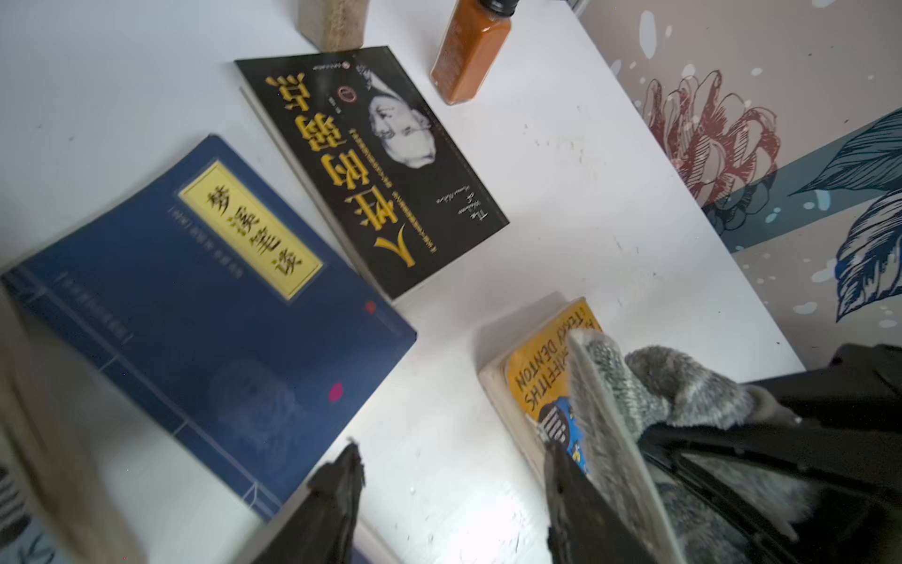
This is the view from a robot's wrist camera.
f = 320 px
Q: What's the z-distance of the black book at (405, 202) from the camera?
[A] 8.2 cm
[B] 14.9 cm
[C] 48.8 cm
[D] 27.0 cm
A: [D]
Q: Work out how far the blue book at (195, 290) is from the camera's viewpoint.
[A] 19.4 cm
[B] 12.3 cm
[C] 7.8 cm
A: [A]
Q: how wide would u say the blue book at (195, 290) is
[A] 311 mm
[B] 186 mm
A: [B]
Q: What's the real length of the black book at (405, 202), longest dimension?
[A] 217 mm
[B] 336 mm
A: [A]
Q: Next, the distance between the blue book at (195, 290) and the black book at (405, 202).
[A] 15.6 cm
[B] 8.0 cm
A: [A]
